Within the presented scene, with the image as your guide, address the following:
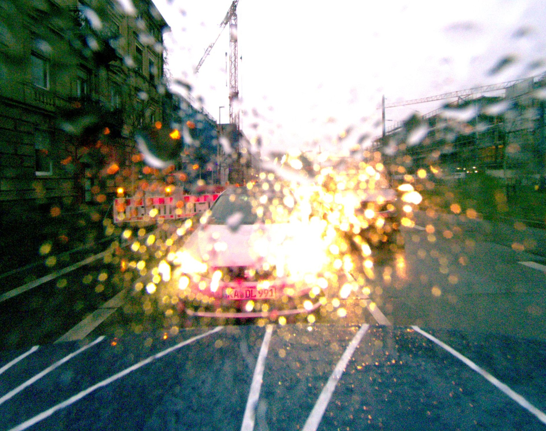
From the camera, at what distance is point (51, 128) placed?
11485 mm

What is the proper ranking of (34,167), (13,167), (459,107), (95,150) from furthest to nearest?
(459,107)
(95,150)
(34,167)
(13,167)

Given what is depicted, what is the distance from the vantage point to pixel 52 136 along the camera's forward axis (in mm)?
11714

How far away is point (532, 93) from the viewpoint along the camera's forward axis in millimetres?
46842

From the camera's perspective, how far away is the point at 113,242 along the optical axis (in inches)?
398

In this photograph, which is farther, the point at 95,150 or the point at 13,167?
the point at 95,150

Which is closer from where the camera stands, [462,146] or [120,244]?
[120,244]

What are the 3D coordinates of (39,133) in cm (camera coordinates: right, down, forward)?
(-960, -342, 1120)

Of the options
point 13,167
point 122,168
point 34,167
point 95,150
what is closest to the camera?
point 13,167

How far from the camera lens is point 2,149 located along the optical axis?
945 centimetres

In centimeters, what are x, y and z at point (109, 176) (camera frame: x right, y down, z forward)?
(-929, -225, 1573)

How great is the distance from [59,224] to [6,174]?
2.38m

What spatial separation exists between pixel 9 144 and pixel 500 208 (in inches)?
790

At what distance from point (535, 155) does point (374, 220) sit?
62.1 meters

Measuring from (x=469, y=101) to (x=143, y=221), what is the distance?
78.3m

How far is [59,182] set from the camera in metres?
12.1

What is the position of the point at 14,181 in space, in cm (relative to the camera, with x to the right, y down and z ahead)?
(-937, -127, 1003)

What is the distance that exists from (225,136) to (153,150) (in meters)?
38.0

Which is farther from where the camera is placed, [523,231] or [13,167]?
[13,167]

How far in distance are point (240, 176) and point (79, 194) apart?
22205mm

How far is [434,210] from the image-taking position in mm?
12240

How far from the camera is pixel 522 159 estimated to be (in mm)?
51904

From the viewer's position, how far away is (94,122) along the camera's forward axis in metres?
12.5
